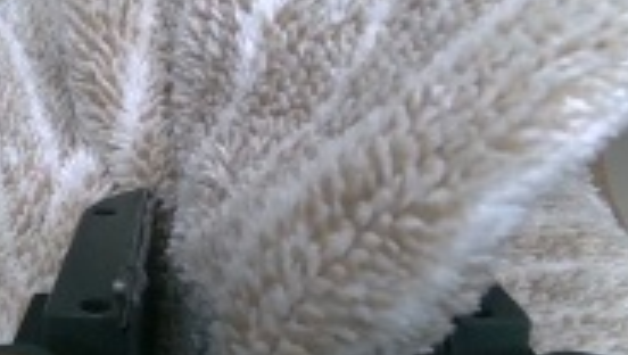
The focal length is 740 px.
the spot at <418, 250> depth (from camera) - 76 mm
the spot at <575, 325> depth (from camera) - 118 mm
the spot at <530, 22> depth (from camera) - 82 mm
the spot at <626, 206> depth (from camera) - 199 mm
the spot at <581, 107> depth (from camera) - 76 mm
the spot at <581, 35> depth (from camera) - 80 mm
